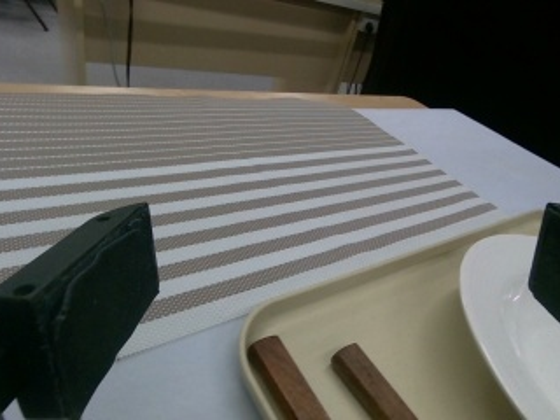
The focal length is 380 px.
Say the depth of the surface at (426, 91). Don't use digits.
one hundred forty-four centimetres
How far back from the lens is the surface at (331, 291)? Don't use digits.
twenty-two centimetres
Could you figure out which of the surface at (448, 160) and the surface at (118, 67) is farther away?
the surface at (118, 67)
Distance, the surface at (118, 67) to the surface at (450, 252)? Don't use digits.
one hundred forty-five centimetres
